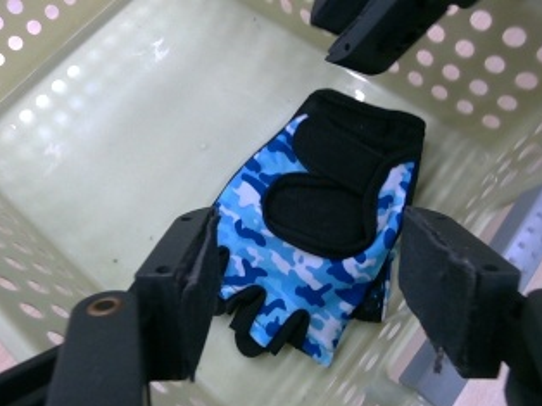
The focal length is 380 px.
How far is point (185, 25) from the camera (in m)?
0.252
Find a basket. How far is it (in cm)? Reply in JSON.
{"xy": [99, 106], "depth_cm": 23.5}
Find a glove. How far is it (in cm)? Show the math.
Location: (309, 203)
Opposite edges: (274, 353), (341, 94)
Span in pixels = √((341 − 274)² + (353 − 94)²) = 268 px
Actual span ≈ 13.8 cm
Distance from the camera = focal length × actual span / span in pixels = 380 × 13.8 / 268 = 19.6 cm
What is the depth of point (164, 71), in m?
0.241
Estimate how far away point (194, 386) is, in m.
0.177
